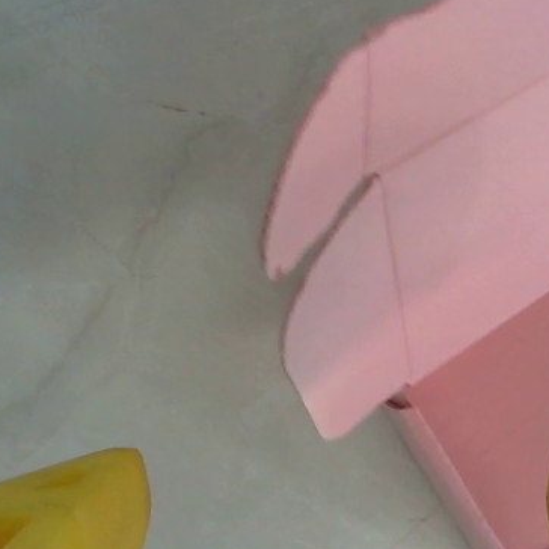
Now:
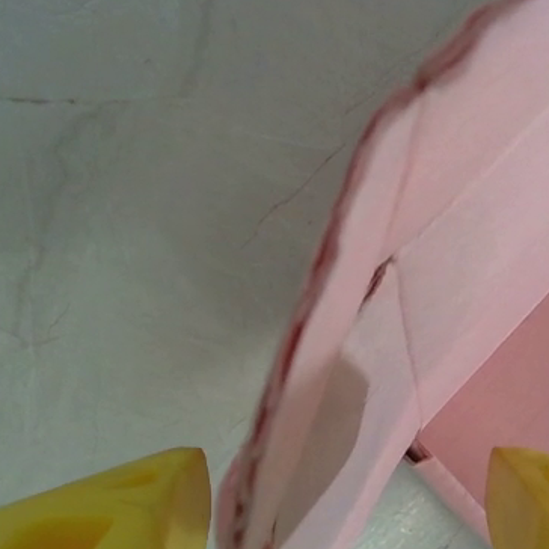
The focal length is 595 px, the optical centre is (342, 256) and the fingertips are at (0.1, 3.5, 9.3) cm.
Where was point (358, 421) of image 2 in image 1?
[344, 298]
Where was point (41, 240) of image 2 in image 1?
[161, 204]
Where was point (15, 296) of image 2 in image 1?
[135, 240]
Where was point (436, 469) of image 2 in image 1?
[423, 429]
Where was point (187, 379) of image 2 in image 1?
[240, 326]
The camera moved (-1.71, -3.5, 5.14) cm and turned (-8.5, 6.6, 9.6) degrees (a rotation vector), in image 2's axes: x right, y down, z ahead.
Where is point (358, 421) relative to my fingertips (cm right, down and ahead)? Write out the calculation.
In image 1: (344, 298)
Lens distortion: small
With the camera's turn undone = (344, 298) rotated by (8.5, -6.6, -9.6) degrees = (275, 215)
Disparity in y = 215 - 421 = -206 px
Pixels from centre = 215 - 256 = -41 px
Depth = (focal length * move down - pixels from centre * move ahead) / disparity = (595 * (-3.5) - (-41) * 5.14) / (-206) = (-2082.5 - (-210.74)) / (-206) = -1871.76 / (-206) = 9.1 cm
Right of the camera = (x - centre x) * depth / focal length = (358 - 342) * 9.1 / 595 = 0.2 cm
Down from the camera = (y - centre y) * depth / focal length = (421 - 256) * 9.1 / 595 = 2.5 cm
From the fingertips = (right, down, depth) - fingertips = (0.2, 2.5, 9.1) - (0.1, 3.5, 9.3) = (0.1, -1.0, -0.2) cm
Between the fingers? yes
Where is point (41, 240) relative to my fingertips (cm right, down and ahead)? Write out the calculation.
In image 1: (161, 204)
Lens distortion: small
With the camera's turn undone = (161, 204) rotated by (8.5, -6.6, -9.6) degrees = (64, 149)
Disparity in y = 149 - 240 = -91 px
Pixels from centre = 149 - 256 = -107 px
Depth = (focal length * move down - pixels from centre * move ahead) / disparity = (595 * (-3.5) - (-107) * 5.14) / (-91) = (-2082.5 - (-549.98)) / (-91) = -1532.52 / (-91) = 16.8 cm
Right of the camera = (x - centre x) * depth / focal length = (41 - 342) * 16.8 / 595 = -8.5 cm
Down from the camera = (y - centre y) * depth / focal length = (240 - 256) * 16.8 / 595 = -0.5 cm
From the fingertips = (right, down, depth) - fingertips = (-8.5, -0.5, 16.8) - (0.1, 3.5, 9.3) = (-8.6, -4.0, 7.5) cm
Between the fingers? no
